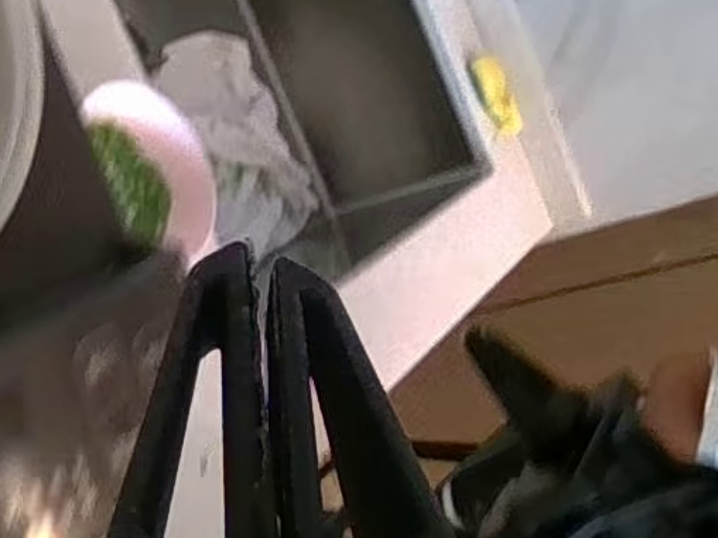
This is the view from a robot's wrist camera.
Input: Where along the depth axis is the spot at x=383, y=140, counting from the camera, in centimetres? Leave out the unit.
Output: 113.0
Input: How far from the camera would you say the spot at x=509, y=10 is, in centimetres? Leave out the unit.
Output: 116.2
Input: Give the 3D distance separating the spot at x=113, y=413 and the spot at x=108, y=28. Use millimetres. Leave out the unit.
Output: 400
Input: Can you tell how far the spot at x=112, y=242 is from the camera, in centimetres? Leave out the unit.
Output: 34.4
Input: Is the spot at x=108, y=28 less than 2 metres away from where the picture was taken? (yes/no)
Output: yes
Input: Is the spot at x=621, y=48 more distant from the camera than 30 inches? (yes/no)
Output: yes
